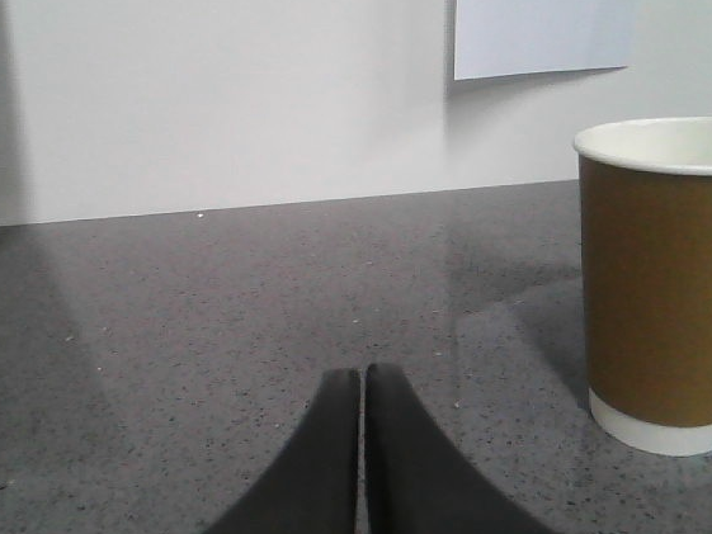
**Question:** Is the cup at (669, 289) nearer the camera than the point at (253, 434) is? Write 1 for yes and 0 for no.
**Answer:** 1

